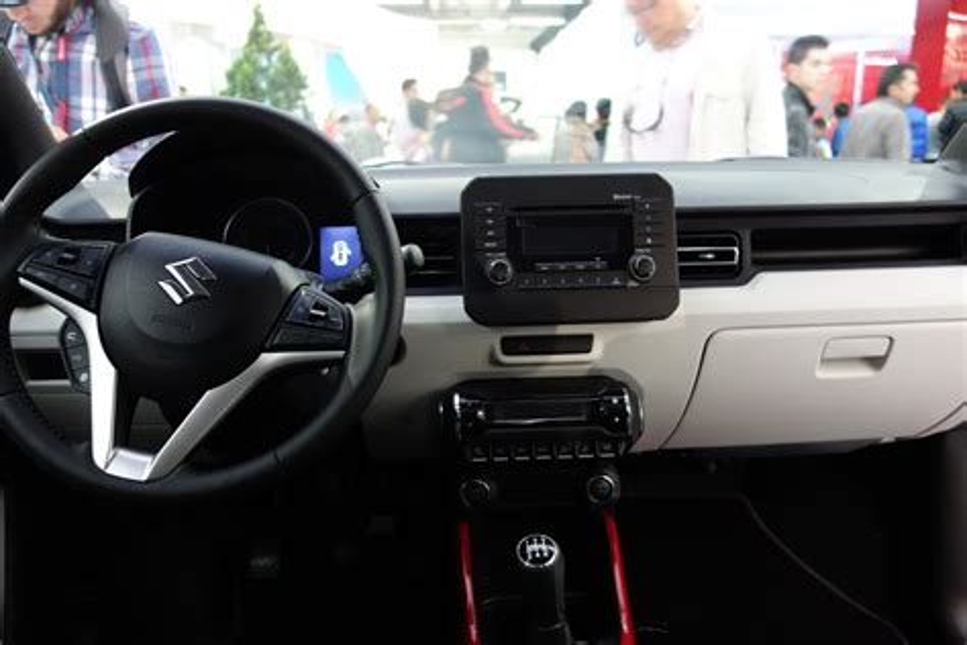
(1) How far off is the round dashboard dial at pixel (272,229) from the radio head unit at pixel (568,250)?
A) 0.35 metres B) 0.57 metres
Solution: A)
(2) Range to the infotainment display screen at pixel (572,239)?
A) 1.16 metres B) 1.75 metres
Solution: B)
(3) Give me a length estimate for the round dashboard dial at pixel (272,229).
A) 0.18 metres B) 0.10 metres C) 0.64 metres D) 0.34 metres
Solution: B)
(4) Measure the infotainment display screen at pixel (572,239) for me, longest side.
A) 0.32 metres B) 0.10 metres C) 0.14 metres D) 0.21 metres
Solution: C)
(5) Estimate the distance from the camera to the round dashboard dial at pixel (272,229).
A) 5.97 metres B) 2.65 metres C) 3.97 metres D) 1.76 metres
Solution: D)
